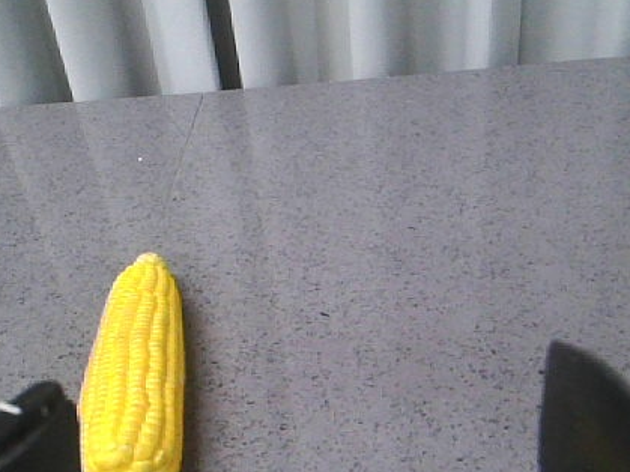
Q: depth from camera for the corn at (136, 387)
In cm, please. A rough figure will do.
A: 34 cm
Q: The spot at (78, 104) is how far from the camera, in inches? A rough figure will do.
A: 30 in
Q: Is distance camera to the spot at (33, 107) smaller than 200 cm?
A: Yes
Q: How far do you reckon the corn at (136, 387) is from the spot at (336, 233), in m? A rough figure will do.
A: 0.21 m
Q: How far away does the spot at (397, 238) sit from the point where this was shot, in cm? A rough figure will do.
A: 50 cm
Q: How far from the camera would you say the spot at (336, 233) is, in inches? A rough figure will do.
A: 20 in
